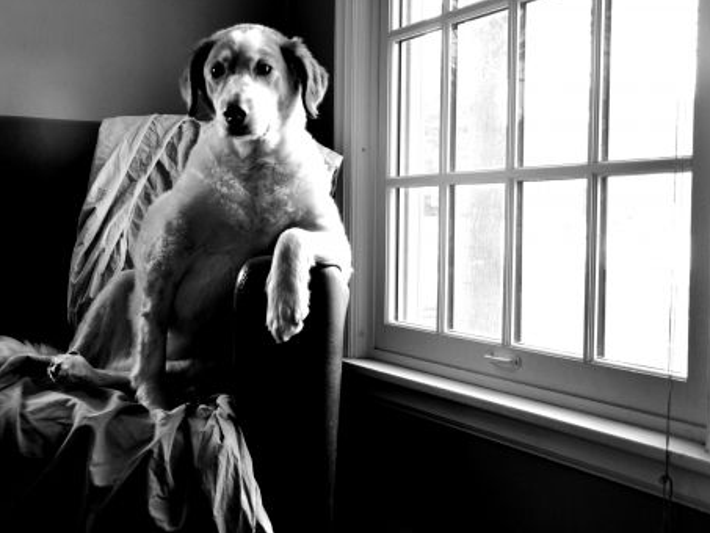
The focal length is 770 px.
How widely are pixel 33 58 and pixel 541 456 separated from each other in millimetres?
1991

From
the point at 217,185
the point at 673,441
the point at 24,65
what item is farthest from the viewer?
the point at 24,65

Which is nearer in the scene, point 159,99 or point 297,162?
point 297,162

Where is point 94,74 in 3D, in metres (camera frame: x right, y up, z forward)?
(-0.88, 0.65, 2.60)

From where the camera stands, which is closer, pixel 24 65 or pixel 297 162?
pixel 297 162

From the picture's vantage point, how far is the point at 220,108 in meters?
1.67

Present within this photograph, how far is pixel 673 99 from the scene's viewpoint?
1.47 m

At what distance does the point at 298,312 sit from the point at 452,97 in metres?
0.88

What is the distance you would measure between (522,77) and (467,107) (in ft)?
0.70

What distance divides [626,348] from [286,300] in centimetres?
71

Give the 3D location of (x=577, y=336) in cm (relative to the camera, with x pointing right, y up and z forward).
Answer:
(49, -15, 169)

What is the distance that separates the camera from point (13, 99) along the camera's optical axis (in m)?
2.48

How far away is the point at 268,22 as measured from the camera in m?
2.88

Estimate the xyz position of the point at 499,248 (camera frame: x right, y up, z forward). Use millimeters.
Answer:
(354, 44, 1879)

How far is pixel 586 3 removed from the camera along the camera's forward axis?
5.40 feet

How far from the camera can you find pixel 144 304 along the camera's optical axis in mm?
1668

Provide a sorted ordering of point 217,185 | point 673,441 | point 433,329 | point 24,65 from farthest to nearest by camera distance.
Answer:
point 24,65 > point 433,329 > point 217,185 > point 673,441

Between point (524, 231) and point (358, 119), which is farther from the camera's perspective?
point (358, 119)

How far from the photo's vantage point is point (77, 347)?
181 centimetres

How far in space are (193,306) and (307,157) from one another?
16.9 inches

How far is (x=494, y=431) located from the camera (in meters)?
1.75

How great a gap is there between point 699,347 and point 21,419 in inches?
47.8

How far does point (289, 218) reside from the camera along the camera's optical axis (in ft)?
5.54
